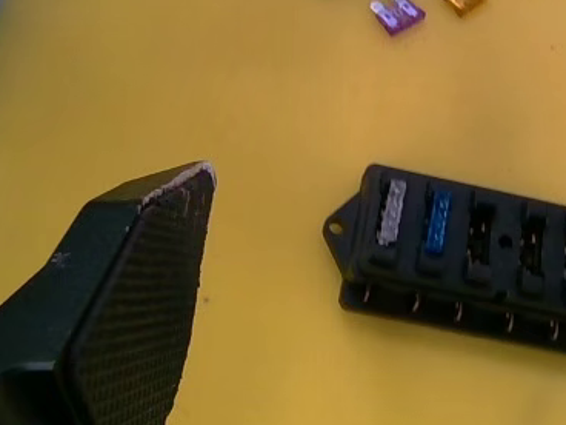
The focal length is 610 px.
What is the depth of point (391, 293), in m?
0.196
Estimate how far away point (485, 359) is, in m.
0.198
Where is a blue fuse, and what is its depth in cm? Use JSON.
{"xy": [443, 199], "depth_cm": 19.4}
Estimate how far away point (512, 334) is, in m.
0.195
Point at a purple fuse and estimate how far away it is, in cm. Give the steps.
Location: (399, 13)
Opposite edges: (379, 21), (413, 2)
Size in pixels = √((413 − 379)² + (21 − 2)²) = 39 px
True size ≈ 1.7 cm
Depth = focal length × true size ÷ size in pixels = 610 × 1.7 ÷ 39 = 26.6 cm
